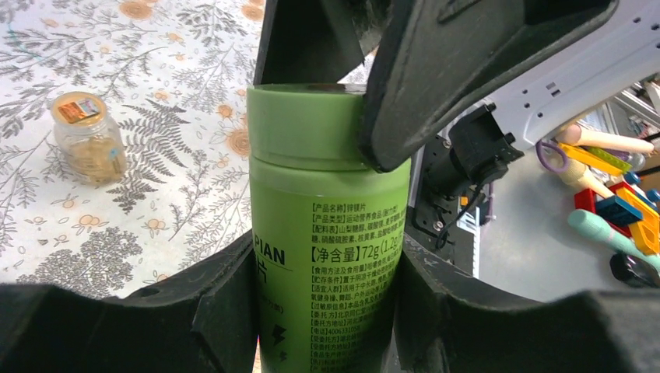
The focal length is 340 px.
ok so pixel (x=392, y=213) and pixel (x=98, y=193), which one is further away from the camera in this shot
pixel (x=98, y=193)
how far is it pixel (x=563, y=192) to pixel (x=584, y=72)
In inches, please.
15.7 inches
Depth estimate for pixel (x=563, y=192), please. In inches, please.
26.5 inches
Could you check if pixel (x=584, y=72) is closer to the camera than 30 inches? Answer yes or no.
yes
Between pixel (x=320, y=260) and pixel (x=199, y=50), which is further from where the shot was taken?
pixel (x=199, y=50)
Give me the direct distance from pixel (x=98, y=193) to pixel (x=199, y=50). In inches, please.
10.2 inches
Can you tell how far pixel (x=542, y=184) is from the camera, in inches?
25.9 inches
